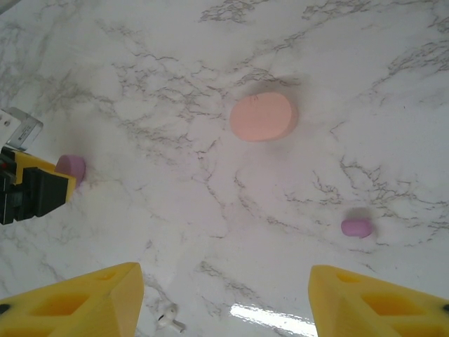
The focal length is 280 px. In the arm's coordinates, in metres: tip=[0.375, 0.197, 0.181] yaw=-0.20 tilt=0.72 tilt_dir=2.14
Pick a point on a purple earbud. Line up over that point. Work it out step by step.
Purple earbud: pixel (355, 227)
Going straight down, the gripper lands at: (329, 216)
Gap right in the image: about 0.022 m
Gap up in the image: about -0.006 m
Image right, in the arm's axes = (cos(yaw), sin(yaw)) = (cos(-0.20), sin(-0.20)) = (0.980, -0.199)
Image up, in the arm's axes = (-sin(yaw), cos(yaw)) = (0.199, 0.980)
Move = gap right * image right + gap up * image up = 0.022 * (0.980, -0.199) + (-0.006) * (0.199, 0.980) = (0.020, -0.010) m
Goal = tip + move = (0.375, 0.197) + (0.020, -0.010) = (0.395, 0.187) m
Length of the move = sqrt(0.020^2 + (-0.010)^2) = 0.022 m
Lined up already (within 0.02 m)? 0.022 >= 0.02, so no
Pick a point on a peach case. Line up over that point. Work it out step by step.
Peach case: pixel (263, 116)
Going straight down, the gripper lands at: (329, 216)
Gap right in the image: about -0.047 m
Gap up in the image: about 0.085 m
Image right, in the arm's axes = (cos(yaw), sin(yaw)) = (cos(-0.20), sin(-0.20)) = (0.980, -0.199)
Image up, in the arm's axes = (-sin(yaw), cos(yaw)) = (0.199, 0.980)
Move = gap right * image right + gap up * image up = -0.047 * (0.980, -0.199) + 0.085 * (0.199, 0.980) = (-0.029, 0.093) m
Goal = tip + move = (0.375, 0.197) + (-0.029, 0.093) = (0.346, 0.290) m
Length of the move = sqrt((-0.029)^2 + 0.093^2) = 0.097 m
Lined up already (within 0.02 m)? 0.097 >= 0.02, so no
